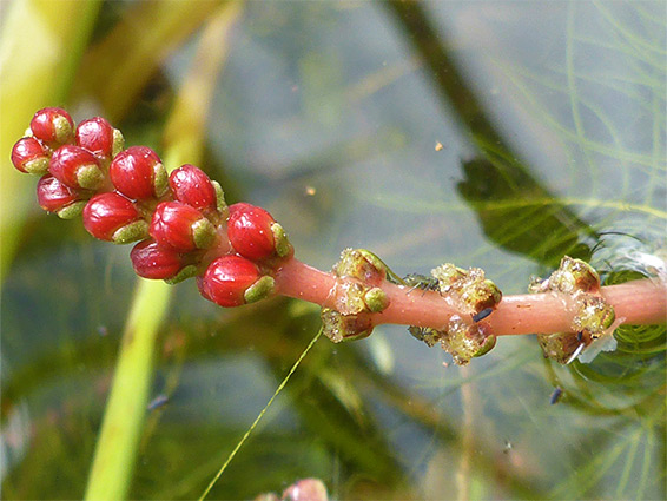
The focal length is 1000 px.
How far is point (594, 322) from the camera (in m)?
0.037
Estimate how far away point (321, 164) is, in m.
0.057
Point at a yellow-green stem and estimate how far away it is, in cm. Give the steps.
Position in the image: (127, 395)
Edges: (104, 499), (153, 282)
Apparent span = √((153 − 104)² + (499 − 282)²) = 222 px
Actual span ≈ 1.2 cm
Distance from the camera = focal length × actual span / apparent span = 1000 × 1.2 / 222 = 5.4 cm
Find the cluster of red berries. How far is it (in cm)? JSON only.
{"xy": [151, 209], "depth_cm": 3.4}
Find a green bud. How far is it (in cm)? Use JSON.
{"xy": [361, 267], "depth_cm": 3.5}
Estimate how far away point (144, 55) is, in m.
0.066
